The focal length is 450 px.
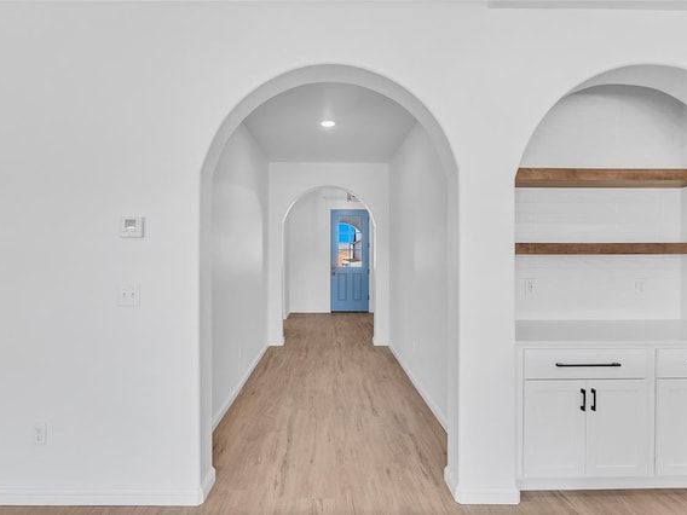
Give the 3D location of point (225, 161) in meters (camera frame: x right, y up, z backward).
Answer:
(-1.02, 0.83, -3.92)

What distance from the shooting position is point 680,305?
3.15m

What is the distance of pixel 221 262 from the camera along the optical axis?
3.74m

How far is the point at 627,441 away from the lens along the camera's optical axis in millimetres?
2574

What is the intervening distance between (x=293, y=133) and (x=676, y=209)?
136 inches

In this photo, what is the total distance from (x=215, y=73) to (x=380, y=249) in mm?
4472

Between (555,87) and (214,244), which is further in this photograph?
(214,244)

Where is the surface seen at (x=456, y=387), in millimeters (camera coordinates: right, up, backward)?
(628, -723, -2540)

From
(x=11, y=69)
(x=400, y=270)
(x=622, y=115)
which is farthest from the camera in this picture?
(x=400, y=270)

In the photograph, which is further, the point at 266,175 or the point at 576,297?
the point at 266,175

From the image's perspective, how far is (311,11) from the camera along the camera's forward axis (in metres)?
2.42

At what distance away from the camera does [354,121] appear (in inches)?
175

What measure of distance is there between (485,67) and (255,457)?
280 centimetres

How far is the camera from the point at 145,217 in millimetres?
2431

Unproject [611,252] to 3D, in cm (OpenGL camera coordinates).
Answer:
(164, 3, -281)

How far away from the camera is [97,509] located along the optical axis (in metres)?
2.37

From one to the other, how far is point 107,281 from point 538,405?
2471mm

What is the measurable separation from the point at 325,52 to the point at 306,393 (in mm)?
3160

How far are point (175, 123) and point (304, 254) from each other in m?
7.57

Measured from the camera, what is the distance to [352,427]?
358 centimetres

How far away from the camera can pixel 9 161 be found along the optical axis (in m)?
2.42

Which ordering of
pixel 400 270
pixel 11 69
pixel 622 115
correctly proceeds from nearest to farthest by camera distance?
pixel 11 69 < pixel 622 115 < pixel 400 270
